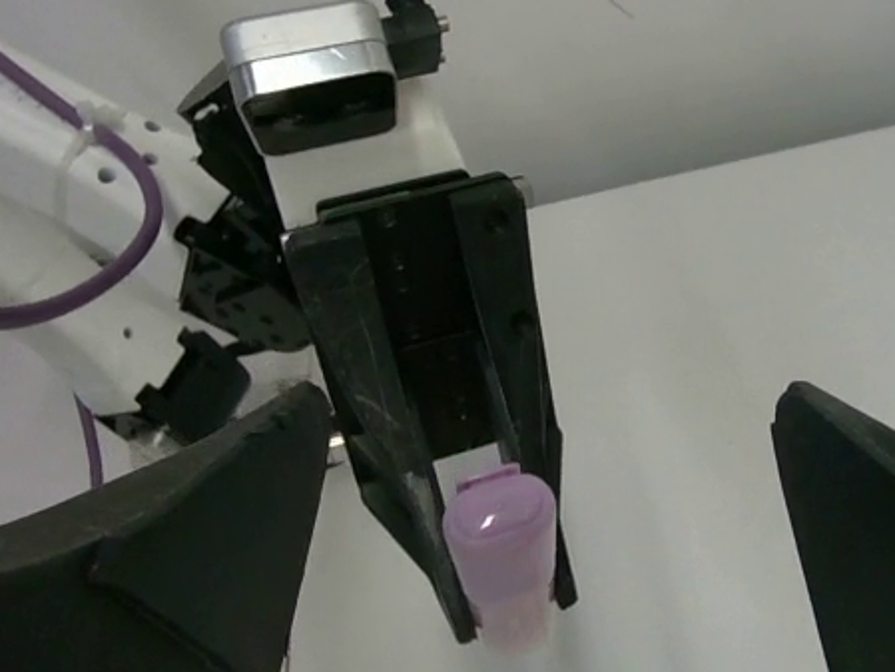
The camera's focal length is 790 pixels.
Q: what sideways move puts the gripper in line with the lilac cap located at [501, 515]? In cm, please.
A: left 1.1 cm
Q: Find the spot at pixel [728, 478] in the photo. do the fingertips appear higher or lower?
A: higher
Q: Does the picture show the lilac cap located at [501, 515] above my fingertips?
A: no
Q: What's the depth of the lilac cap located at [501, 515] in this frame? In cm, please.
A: 16.3 cm
